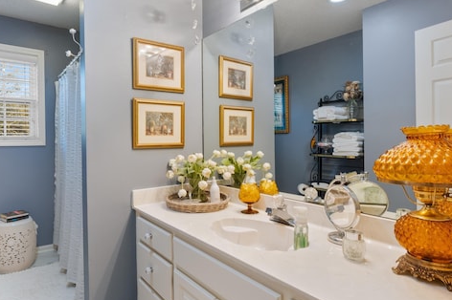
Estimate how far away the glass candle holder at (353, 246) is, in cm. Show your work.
Edge pixels: (354, 229), (354, 262)
Real size ≈ 10.7 cm
Size in pixels = 262 − 229 = 33 px
Focal length ≈ 260 px
Distance = focal length × real size ÷ size in pixels = 260 × 10.7 ÷ 33 = 84.3 cm
